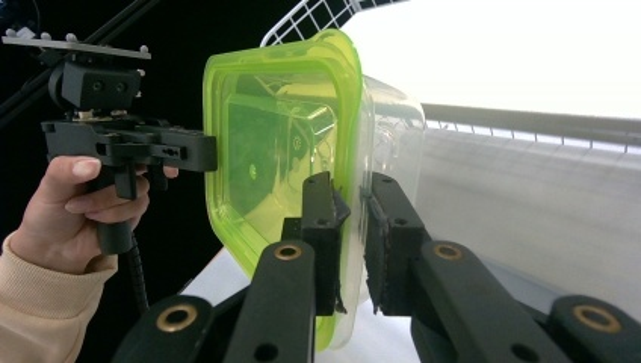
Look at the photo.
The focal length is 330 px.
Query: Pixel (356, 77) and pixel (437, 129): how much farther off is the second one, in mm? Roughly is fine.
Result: 384 mm
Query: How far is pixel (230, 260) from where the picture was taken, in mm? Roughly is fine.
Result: 547 mm
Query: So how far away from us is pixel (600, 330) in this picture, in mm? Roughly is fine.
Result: 51 mm
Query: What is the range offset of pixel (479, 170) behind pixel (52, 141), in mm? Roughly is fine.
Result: 168 mm
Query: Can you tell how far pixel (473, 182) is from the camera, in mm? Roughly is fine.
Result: 387 mm
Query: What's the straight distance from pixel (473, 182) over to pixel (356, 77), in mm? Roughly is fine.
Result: 339 mm
